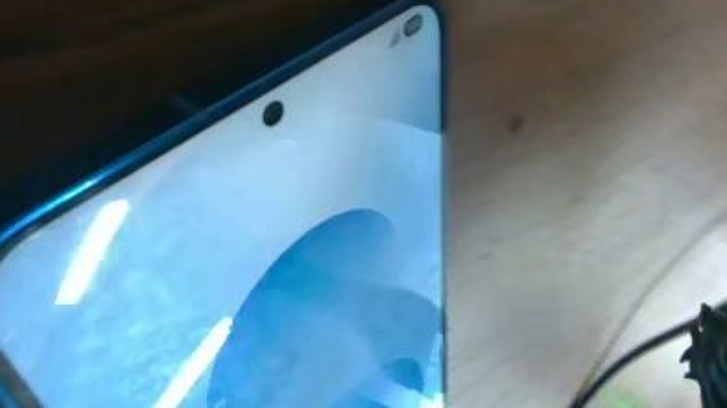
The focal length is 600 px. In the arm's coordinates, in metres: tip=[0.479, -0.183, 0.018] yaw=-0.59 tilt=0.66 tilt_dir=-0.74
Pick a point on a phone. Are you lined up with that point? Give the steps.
Phone: pixel (196, 303)
Spot straight below the gripper: (349, 252)
Error right in the image ≈ -0.028 m
Error up in the image ≈ 0.008 m, ignoring height (the point only appears below the landing spot because of the viewpoint)
Image right, in the arm's axes = (cos(yaw), sin(yaw)) = (cos(-0.59), sin(-0.59)) = (0.831, -0.556)
Image up, in the arm's axes = (-sin(yaw), cos(yaw)) = (0.556, 0.831)
Move = error right × image right + error up × image up = -0.028 × (0.831, -0.556) + 0.008 × (0.556, 0.831) = (-0.019, 0.022) m
New position = tip + move = (0.479, -0.183) + (-0.019, 0.022) = (0.460, -0.161) m
Length of the move = √((-0.019)² + 0.022²) = 0.029 m
Lined up (within 0.02 m)? 0.029 ≥ 0.02, so no
